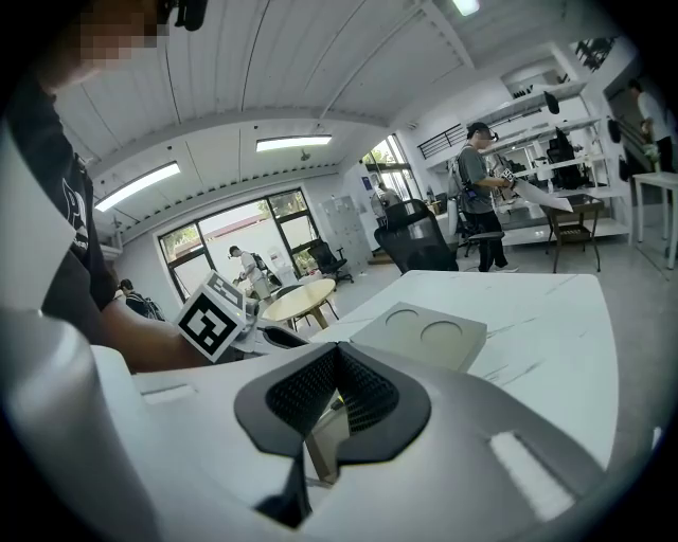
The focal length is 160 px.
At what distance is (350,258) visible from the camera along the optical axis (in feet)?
12.208

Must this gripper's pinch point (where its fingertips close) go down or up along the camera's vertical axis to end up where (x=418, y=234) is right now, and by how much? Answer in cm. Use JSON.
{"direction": "up", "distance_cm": 27.3}

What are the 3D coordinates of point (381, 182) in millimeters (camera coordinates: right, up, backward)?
(1306, 2624, -4653)

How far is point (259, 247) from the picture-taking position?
337.5 cm

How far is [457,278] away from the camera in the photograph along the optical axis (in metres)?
0.491

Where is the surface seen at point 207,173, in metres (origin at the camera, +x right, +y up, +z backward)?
(-2.233, 1.547, -1.989)

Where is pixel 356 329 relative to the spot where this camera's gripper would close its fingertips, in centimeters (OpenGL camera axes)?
(5.6, -14.7, -36.7)

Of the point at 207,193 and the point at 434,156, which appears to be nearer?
the point at 207,193

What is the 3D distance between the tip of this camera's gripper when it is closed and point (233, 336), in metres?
0.113

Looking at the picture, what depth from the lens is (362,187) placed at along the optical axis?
14.444ft

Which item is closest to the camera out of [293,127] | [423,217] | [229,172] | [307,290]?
[423,217]

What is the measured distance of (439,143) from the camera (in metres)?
5.386

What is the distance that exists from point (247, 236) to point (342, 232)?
217.2cm

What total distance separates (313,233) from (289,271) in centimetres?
133.4

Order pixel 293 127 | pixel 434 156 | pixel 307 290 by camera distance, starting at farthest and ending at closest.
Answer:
pixel 434 156 → pixel 293 127 → pixel 307 290

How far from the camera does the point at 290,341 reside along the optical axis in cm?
24.2

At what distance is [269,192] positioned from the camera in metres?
3.399

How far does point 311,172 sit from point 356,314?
4.116 m

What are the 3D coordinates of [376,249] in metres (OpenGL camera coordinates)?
(0.958, 0.430, -4.184)

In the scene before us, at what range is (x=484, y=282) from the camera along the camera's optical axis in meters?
0.398

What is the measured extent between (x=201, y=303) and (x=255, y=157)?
10.587 ft

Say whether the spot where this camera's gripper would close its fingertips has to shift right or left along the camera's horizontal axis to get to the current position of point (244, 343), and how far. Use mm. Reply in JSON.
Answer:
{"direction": "left", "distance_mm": 109}

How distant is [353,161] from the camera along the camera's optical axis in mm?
3678

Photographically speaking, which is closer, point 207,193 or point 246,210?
point 207,193

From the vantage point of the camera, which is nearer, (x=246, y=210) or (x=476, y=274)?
(x=476, y=274)

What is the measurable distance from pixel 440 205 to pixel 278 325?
6.610 m

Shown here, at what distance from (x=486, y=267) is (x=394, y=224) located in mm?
673
